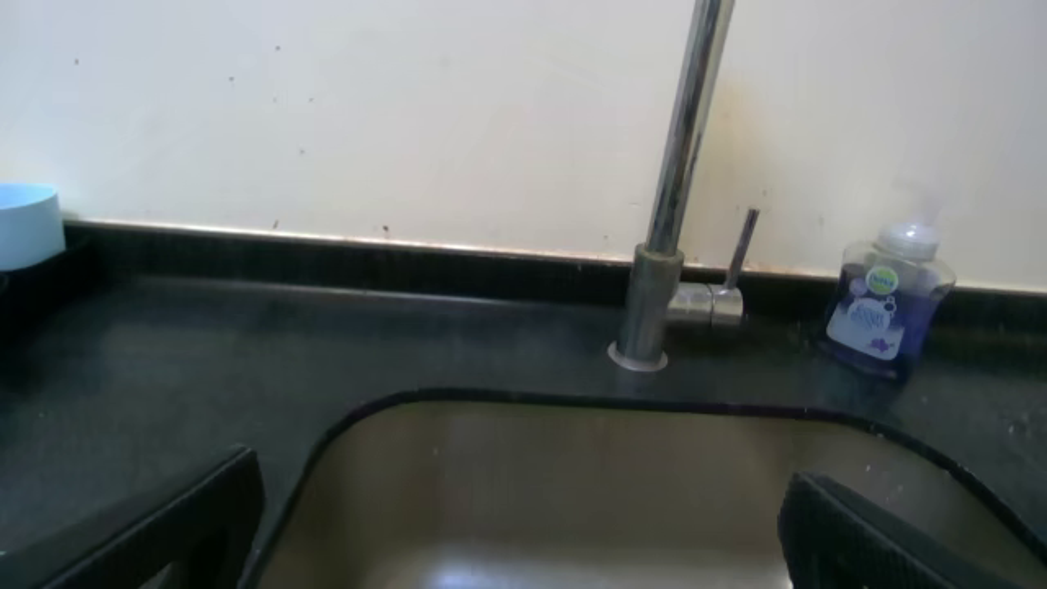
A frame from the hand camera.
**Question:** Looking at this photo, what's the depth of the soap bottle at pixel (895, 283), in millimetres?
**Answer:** 421 mm

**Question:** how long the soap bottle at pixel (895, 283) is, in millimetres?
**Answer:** 125 mm

